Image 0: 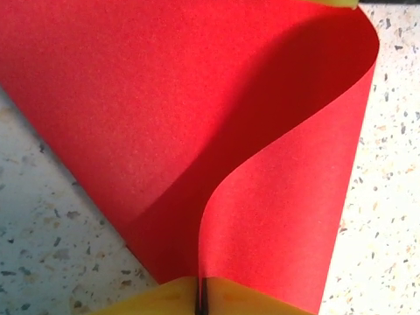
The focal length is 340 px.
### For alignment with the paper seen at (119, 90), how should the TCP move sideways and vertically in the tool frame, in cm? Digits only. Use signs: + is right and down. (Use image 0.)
-2.0, -5.3

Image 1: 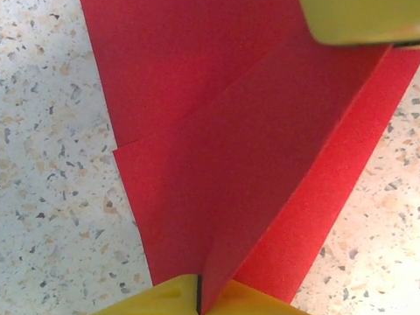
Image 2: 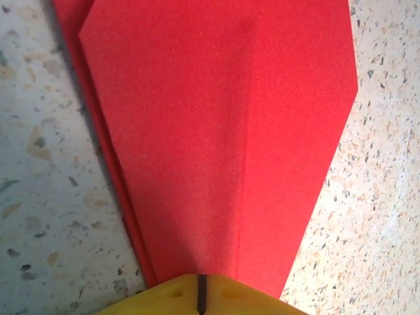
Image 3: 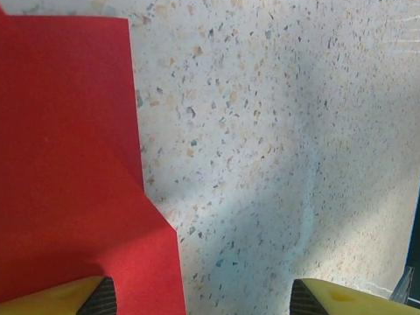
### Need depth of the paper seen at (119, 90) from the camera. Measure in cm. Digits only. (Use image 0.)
8.0

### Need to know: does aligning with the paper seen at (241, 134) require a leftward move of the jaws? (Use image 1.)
No.

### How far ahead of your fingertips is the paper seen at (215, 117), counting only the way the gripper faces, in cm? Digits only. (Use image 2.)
1.3

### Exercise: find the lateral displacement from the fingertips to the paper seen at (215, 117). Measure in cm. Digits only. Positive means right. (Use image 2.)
0.3

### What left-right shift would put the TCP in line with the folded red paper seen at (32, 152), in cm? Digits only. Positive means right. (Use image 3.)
-3.7

